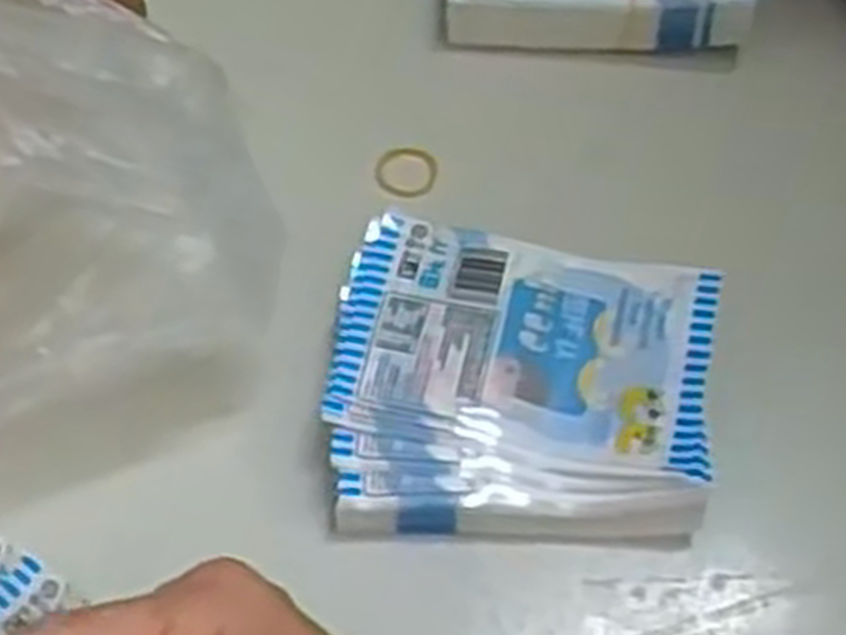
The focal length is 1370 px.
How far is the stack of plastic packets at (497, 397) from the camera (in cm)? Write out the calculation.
Endpoints: (325, 375), (708, 375)
Real size: about 11.3 cm
Size in pixels = 708 - 325 = 383 px
Distance = focal length * real size / size in pixels = 1370 * 11.3 / 383 = 40.4 cm
